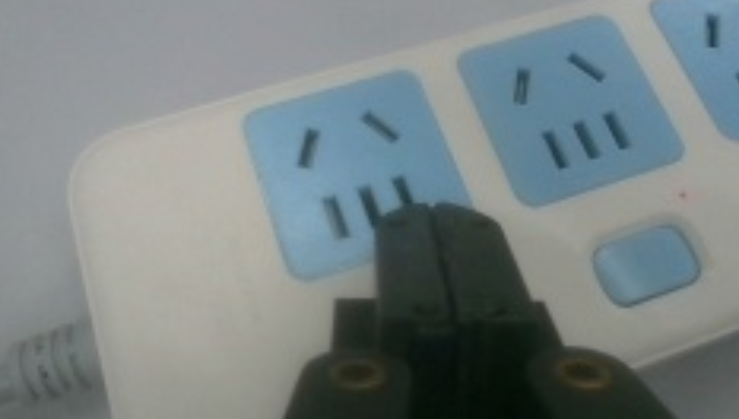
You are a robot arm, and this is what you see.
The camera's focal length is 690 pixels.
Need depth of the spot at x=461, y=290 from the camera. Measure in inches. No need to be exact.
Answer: 3 in
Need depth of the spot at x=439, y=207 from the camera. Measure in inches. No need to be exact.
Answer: 5 in
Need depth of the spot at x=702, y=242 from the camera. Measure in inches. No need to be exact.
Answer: 5 in
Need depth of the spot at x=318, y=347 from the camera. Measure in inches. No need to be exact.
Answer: 4 in
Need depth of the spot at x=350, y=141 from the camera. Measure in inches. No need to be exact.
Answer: 5 in
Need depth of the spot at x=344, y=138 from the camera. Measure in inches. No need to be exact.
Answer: 5 in
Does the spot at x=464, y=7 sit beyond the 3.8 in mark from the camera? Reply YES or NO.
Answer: YES
